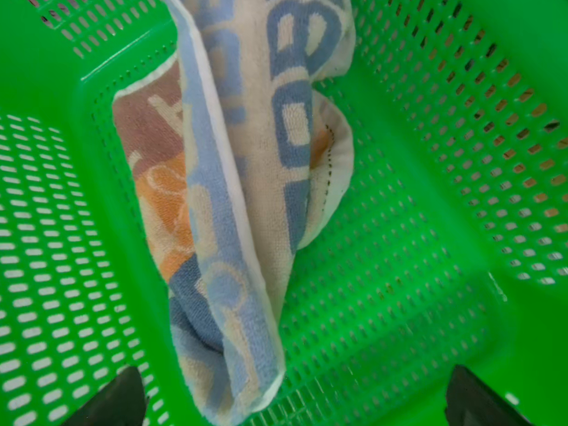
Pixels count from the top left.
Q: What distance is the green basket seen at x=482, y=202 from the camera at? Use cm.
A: About 16.2 centimeters from the camera.
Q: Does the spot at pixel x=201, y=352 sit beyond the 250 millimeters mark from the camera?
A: no
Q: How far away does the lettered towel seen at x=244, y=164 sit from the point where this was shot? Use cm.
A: 14.7 centimeters or so.
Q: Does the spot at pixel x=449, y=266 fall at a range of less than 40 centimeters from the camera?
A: yes
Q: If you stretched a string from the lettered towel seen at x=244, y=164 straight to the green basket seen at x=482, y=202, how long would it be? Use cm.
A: Roughly 12.7 centimeters in a straight line.
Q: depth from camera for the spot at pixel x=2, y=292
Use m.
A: The camera is 0.146 meters from the spot at pixel x=2, y=292.
